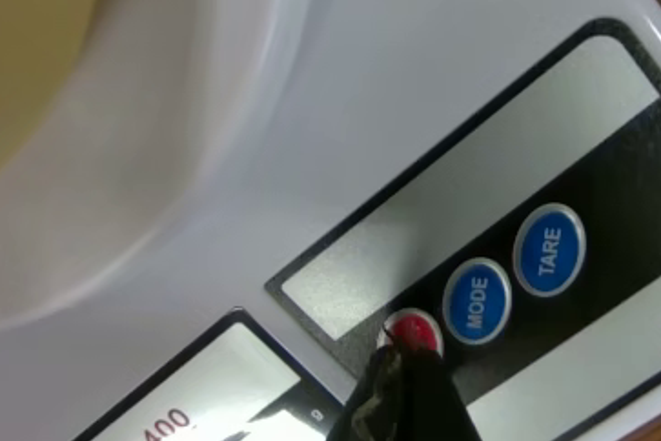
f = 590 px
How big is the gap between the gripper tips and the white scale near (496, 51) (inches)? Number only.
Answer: 2.1
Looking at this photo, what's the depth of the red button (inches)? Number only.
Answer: 3.9
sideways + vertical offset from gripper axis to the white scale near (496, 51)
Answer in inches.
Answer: right 0.5, up 2.0
